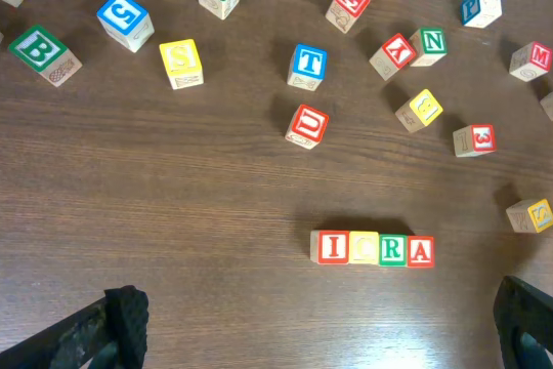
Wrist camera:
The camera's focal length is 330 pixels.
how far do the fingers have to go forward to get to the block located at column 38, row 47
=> around 8.5 in
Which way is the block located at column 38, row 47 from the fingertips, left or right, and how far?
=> left: 8.6 in
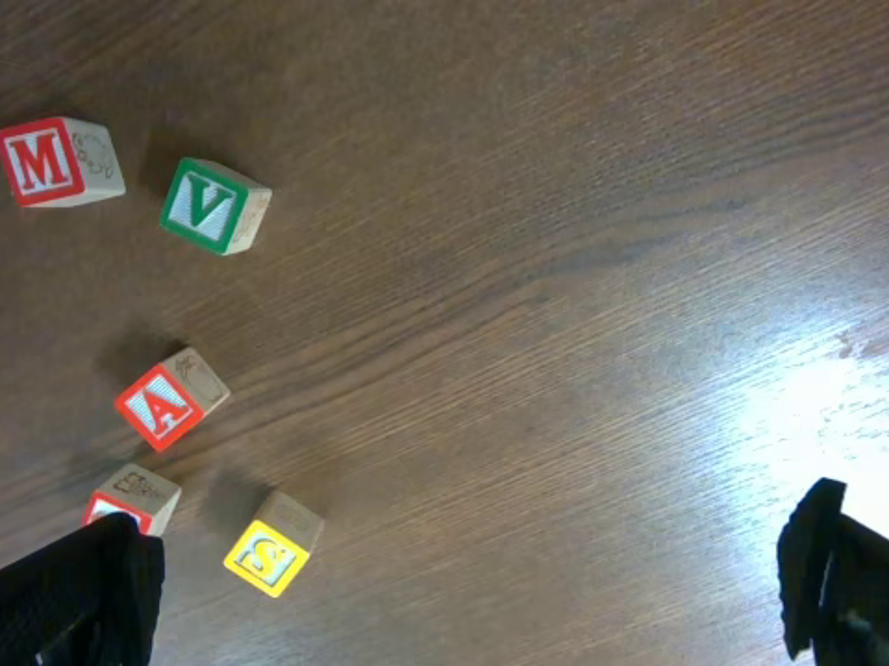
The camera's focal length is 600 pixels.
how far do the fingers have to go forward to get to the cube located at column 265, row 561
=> around 5.3 in
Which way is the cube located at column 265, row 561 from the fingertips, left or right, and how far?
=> left: 3.2 in
